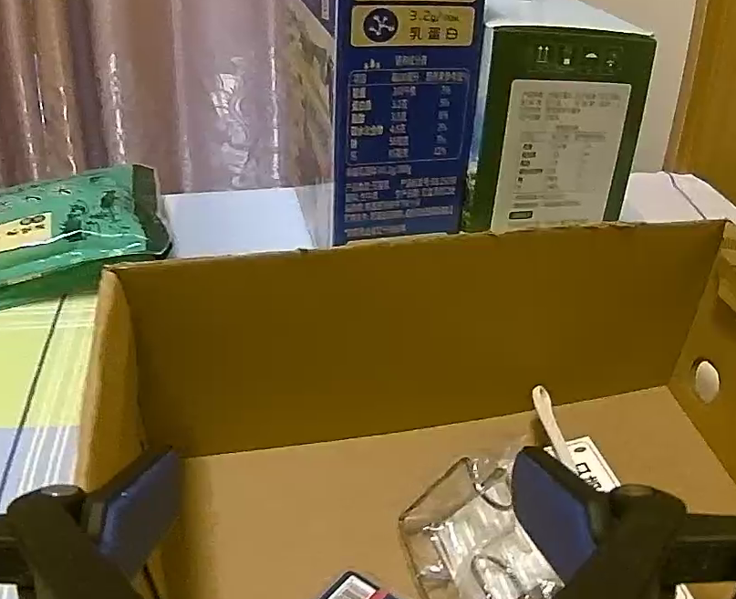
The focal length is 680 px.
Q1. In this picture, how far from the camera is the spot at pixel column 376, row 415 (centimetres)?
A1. 37.5 centimetres

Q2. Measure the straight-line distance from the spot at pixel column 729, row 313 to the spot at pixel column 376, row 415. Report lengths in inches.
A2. 8.5 inches

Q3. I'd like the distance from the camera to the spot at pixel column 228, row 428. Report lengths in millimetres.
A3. 355 millimetres

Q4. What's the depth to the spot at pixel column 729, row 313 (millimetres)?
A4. 359 millimetres

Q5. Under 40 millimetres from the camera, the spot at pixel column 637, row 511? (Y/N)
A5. N

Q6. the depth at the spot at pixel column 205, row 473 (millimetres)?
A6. 356 millimetres

